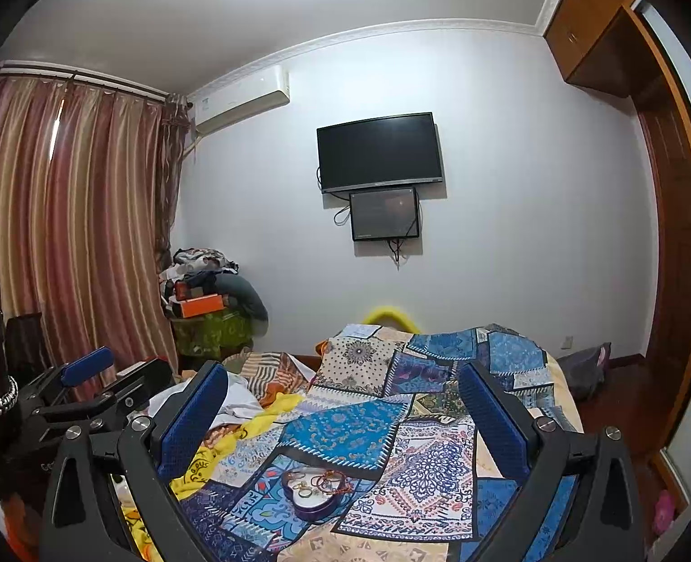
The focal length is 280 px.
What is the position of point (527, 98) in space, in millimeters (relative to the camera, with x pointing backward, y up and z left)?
(-1214, 1180, -1177)

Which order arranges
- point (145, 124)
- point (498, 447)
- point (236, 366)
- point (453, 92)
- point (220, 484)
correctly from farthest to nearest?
1. point (145, 124)
2. point (453, 92)
3. point (236, 366)
4. point (220, 484)
5. point (498, 447)

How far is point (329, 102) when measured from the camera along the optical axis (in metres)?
1.601

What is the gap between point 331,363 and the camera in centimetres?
86.9

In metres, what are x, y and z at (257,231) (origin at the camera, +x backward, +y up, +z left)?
(-1.896, 0.357, 0.624)

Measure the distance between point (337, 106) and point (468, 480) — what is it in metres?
1.951

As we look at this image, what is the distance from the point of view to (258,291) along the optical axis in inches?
77.33

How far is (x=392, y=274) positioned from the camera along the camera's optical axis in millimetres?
1673

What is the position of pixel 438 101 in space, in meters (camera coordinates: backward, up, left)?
(-1.405, 1.112, -0.581)

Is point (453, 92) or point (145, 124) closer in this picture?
point (453, 92)

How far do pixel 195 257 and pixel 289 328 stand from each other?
32.97 inches

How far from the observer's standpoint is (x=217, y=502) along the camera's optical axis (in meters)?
0.324

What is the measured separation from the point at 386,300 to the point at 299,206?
32.66 inches

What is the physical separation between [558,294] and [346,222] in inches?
56.41

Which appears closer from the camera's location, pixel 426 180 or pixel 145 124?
pixel 426 180

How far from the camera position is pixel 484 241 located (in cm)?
147.4

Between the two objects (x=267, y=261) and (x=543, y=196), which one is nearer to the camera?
(x=543, y=196)

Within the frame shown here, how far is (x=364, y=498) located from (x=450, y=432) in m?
0.201

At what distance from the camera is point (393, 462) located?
1.357ft

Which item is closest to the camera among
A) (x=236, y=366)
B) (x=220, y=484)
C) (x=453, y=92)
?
(x=220, y=484)

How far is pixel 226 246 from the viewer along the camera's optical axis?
1.993 metres

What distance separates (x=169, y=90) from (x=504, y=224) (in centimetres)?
284.5

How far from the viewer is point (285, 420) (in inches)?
24.90
